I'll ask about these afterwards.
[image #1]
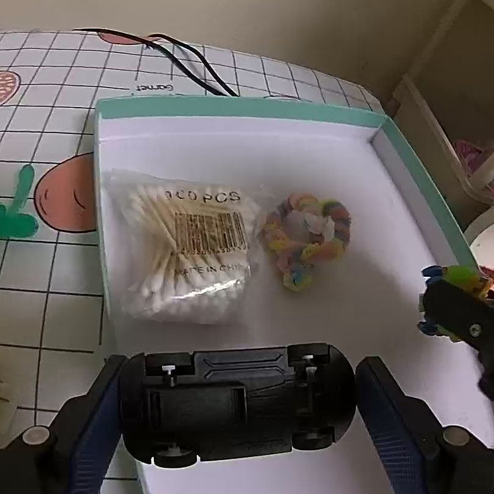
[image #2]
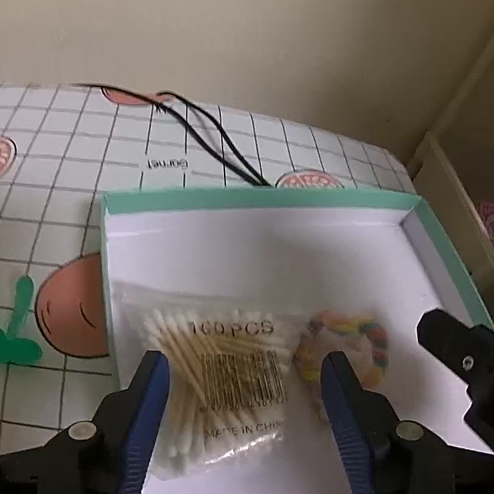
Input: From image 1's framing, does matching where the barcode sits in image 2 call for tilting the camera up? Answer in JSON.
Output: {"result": "yes"}
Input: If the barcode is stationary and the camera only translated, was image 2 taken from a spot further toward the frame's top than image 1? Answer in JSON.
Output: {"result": "yes"}
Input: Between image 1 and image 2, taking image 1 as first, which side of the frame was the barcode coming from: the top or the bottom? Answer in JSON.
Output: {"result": "the top"}
